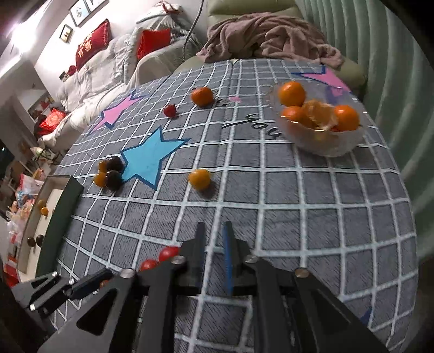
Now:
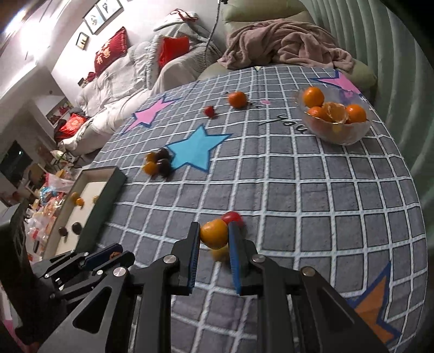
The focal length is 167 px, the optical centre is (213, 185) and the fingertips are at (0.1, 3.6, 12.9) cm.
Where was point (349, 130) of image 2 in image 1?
[337, 138]
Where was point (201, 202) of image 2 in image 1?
[144, 227]
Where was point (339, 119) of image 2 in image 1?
[324, 123]
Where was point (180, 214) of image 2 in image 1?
[123, 238]
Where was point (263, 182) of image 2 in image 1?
[215, 206]
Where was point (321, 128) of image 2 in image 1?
[300, 134]
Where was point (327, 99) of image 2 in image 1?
[310, 96]
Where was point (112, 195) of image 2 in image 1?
[68, 208]
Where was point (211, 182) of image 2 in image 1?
[157, 202]
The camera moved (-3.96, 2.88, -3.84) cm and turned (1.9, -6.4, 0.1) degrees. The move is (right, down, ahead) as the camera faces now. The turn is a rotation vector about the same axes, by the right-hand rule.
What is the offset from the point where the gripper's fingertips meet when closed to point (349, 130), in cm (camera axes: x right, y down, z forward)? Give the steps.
In image 1: (337, 138)
Lens distortion: too large to triangulate
Estimated depth ~ 14.7 cm
Right of the camera ~ 17.0 cm
Down from the camera ~ -6.9 cm
Offset = (right, down, depth) - fingertips = (17.0, -6.9, 14.7) - (0.1, 3.6, 12.9) = (16.9, -10.5, 1.8) cm
Between the fingers? no
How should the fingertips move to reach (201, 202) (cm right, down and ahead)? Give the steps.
In image 1: (144, 227)
Lens distortion: too large to triangulate
Estimated depth ~ 20.8 cm
Right of the camera = (x - centre x) * depth / focal length = (201 - 213) * 20.8 / 167 = -1.5 cm
Down from the camera = (y - centre y) * depth / focal length = (202 - 185) * 20.8 / 167 = 2.1 cm
Offset = (right, down, depth) - fingertips = (-1.5, 2.1, 20.8) - (0.1, 3.6, 12.9) = (-1.6, -1.5, 7.9) cm
Between the fingers? no
